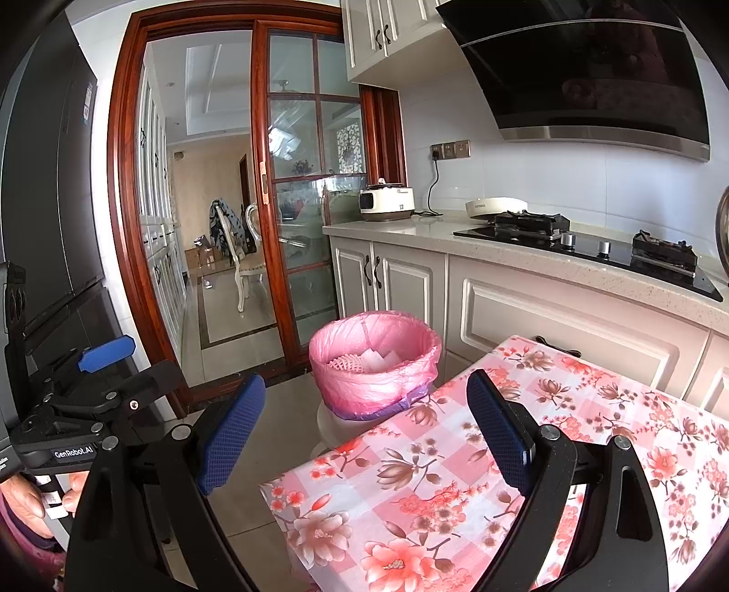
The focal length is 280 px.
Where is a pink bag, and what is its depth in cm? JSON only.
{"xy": [350, 395], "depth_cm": 44.2}
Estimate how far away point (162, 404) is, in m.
1.123
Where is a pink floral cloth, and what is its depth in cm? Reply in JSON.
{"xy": [411, 506], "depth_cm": 27.1}
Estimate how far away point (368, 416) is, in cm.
45.2
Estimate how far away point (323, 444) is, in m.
0.582
